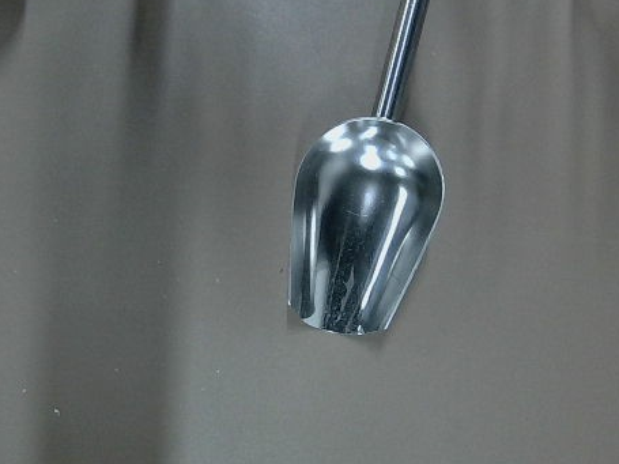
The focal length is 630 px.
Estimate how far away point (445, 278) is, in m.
0.452
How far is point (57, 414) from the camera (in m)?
0.437
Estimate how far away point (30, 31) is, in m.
0.450
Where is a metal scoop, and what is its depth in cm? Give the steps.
Location: (369, 180)
Opposite edges: (312, 147), (437, 159)
Size in the image = √((437 - 312)² + (159 - 147)²) = 126 px
Real size ≈ 8.1 cm
Distance from the camera = focal length · real size / size in the image = 630 · 8.1 / 126 = 40.5 cm
